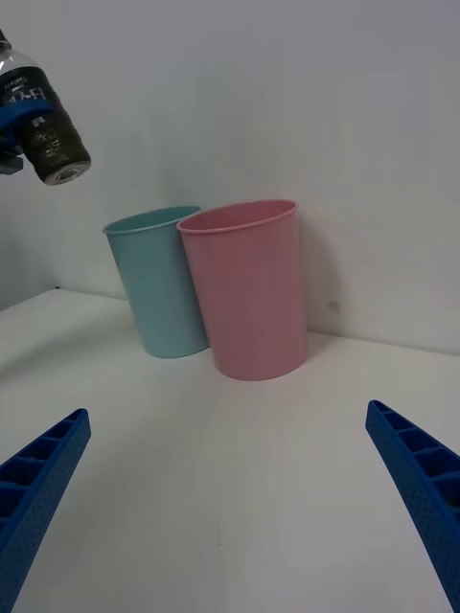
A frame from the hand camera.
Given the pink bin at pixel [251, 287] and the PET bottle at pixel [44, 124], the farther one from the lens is the pink bin.
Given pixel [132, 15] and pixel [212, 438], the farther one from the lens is pixel [132, 15].
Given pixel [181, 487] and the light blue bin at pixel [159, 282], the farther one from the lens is the light blue bin at pixel [159, 282].
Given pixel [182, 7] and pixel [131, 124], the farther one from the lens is pixel [131, 124].
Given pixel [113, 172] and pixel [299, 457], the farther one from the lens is pixel [113, 172].
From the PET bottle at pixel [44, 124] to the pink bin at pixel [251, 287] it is 279mm.
